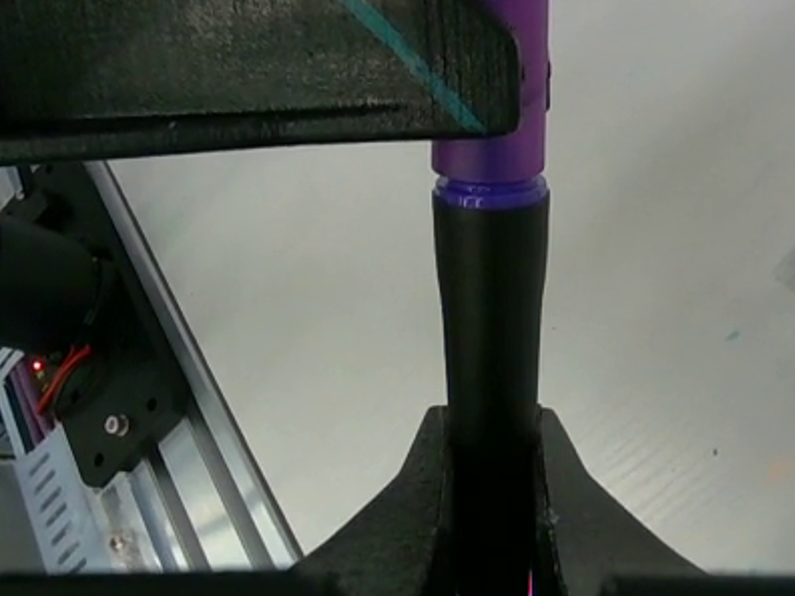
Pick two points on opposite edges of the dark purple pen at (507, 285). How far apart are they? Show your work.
Actual span ≈ 1.5 cm
Endpoints: (441, 285), (543, 286)
Span in the image = √((543 − 441)² + (286 − 285)²) = 102 px
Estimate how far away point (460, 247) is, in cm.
10.7
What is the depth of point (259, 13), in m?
0.092
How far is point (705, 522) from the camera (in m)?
0.253
